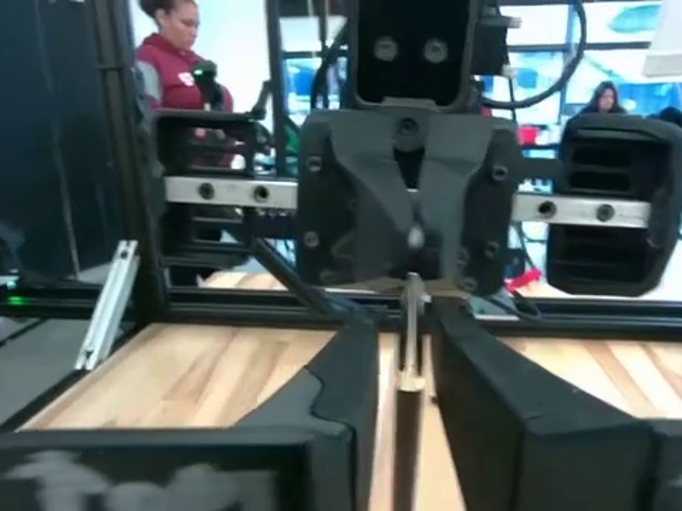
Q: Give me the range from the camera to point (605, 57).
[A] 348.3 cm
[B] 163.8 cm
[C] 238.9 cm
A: A
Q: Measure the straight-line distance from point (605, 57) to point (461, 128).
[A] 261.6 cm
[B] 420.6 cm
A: B
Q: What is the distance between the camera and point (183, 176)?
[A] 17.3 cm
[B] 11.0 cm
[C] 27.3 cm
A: A
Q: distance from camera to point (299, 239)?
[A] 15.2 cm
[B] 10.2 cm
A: A
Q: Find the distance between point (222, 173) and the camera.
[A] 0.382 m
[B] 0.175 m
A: B
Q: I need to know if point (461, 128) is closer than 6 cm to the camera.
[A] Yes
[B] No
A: B
